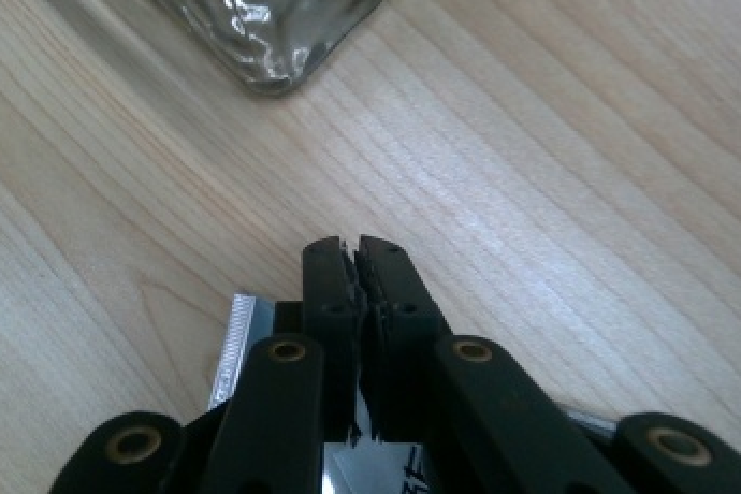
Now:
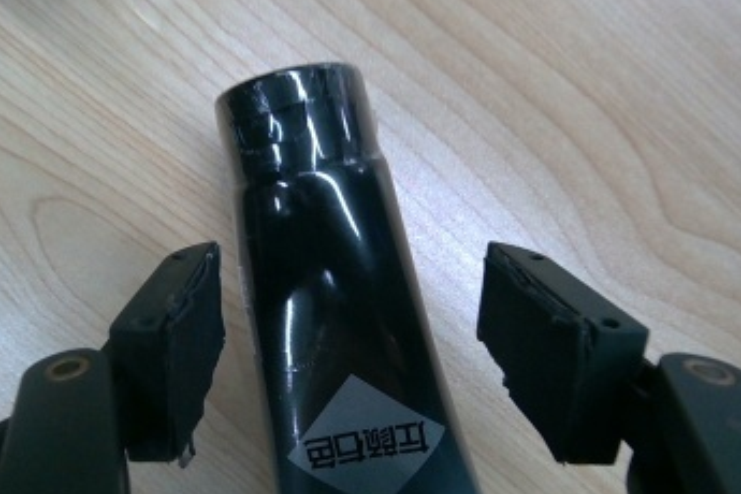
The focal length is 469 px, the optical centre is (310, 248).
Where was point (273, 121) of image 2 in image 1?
moved
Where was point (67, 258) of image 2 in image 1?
hidden
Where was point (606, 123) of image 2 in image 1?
out of view
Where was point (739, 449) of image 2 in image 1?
on the gripper
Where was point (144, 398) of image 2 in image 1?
on the gripper
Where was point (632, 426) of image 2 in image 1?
on the gripper
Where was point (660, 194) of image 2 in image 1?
out of view
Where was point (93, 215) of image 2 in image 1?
hidden
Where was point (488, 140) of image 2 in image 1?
[740, 315]
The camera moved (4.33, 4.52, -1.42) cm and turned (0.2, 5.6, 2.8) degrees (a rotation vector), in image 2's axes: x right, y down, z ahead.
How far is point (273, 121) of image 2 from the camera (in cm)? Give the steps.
Same point in image 1: it moved, so can't triangulate
Depth: about 10.6 cm
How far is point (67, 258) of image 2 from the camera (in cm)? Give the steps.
Same point in image 1: hidden, so can't triangulate
Depth: about 13.7 cm
